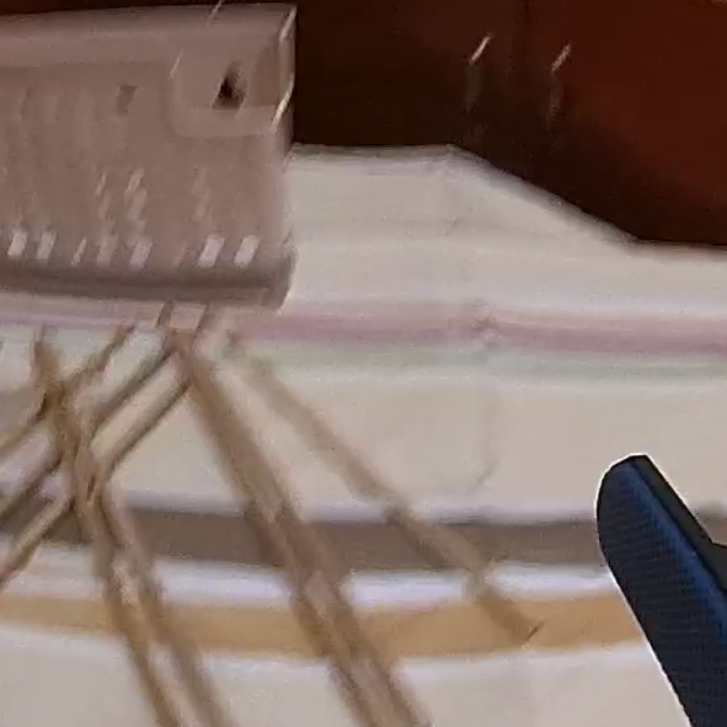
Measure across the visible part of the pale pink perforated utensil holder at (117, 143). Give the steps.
Real size ~ 15.8 cm
Edges: (115, 14), (115, 294)
Size in the image = 294 - 14 = 280 px
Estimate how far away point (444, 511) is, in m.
0.279
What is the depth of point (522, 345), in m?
0.373
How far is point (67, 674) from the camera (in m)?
0.218
